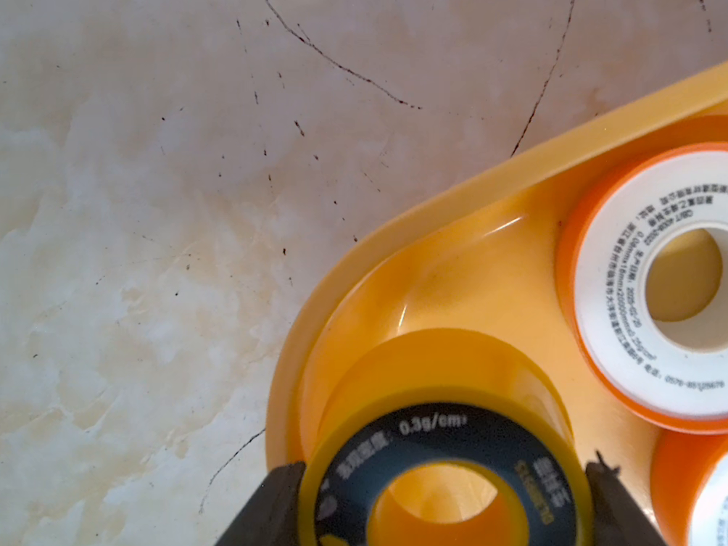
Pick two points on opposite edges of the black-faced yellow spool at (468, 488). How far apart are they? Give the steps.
Real span ≈ 4.8 cm
Edge pixels: (299, 537), (576, 457)
Span in the image = √((576 - 299)² + (537 - 457)²) = 288 px
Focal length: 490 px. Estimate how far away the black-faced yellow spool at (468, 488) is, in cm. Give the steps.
Distance = focal length × real span / span in the image = 490 × 4.8 / 288 = 8.2 cm
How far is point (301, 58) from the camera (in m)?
0.150
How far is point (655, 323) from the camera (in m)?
0.143
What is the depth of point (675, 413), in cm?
13.2
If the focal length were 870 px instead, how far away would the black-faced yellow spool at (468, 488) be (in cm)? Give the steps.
Distance = focal length × real span / span in the image = 870 × 4.8 / 288 = 14.5 cm
